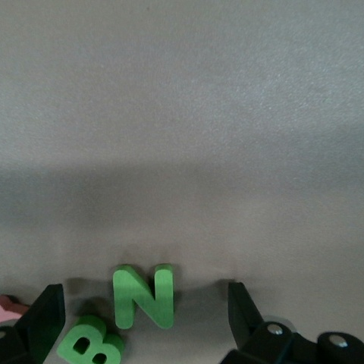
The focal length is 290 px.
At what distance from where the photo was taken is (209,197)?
14.5 centimetres

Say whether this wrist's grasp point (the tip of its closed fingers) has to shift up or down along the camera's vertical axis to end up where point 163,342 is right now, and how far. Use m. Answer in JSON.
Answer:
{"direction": "down", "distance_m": 0.025}

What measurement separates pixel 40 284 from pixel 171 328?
0.237 ft

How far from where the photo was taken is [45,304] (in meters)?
0.125

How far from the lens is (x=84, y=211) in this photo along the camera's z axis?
0.475 ft

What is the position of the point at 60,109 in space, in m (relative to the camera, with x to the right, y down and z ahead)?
(-0.059, -0.035, 0.139)

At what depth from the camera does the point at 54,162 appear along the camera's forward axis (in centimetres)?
14.2

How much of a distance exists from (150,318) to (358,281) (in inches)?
4.24

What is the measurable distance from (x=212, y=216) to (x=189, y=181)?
2.1 centimetres

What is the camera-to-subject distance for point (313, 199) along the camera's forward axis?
5.76 inches

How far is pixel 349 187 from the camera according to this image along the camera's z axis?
14.6cm

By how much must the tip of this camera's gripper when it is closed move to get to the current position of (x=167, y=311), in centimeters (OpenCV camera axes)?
(1.3, 0.3, -1.9)

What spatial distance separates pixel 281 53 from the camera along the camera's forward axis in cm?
13.8

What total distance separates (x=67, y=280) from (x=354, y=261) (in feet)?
0.481

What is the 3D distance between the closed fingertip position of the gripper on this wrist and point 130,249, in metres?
0.031

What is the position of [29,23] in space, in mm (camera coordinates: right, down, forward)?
(-72, -75, 134)

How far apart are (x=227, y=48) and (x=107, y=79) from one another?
58 millimetres

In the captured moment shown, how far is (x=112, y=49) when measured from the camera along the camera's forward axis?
136 millimetres

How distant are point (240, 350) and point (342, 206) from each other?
3.64 inches

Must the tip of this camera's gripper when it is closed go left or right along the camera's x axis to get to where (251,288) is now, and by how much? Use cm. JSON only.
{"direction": "right", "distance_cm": 5.5}

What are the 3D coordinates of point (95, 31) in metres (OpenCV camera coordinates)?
(-0.040, -0.071, 0.135)

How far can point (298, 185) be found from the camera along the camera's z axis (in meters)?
0.145
